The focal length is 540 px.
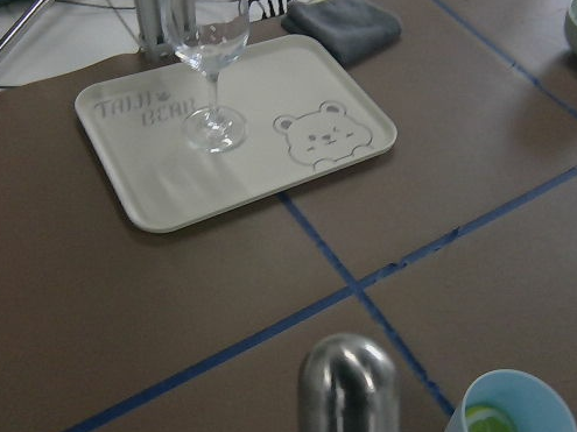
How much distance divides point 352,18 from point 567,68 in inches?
11.71

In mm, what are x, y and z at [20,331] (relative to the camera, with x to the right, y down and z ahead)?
(-220, 95, 453)

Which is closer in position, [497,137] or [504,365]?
[504,365]

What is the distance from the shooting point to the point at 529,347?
0.474 m

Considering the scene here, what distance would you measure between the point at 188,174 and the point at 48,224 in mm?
139

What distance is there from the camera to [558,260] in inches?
20.95

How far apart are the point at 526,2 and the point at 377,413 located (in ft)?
2.793

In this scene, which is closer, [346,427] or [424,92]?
[346,427]

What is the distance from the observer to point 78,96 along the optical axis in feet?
1.972

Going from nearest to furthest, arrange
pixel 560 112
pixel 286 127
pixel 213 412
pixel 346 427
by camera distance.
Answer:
pixel 346 427
pixel 213 412
pixel 286 127
pixel 560 112

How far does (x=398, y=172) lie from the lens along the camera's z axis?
0.585 meters

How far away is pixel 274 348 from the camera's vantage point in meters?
0.458

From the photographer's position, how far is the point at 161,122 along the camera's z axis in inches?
23.71

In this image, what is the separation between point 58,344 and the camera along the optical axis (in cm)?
44.9

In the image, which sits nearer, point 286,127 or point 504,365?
point 504,365

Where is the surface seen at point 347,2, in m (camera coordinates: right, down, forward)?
(0.082, -0.293, 0.746)

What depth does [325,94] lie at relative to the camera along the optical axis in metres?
0.649

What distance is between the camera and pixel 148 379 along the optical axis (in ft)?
1.433

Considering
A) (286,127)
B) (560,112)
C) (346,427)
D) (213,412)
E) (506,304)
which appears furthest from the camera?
(560,112)

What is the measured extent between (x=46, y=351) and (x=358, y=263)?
0.915ft

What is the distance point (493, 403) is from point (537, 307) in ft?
0.453

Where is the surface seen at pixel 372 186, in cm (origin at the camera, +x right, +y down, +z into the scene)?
(8.9, -3.1, 57.2)

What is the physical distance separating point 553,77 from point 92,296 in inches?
24.48
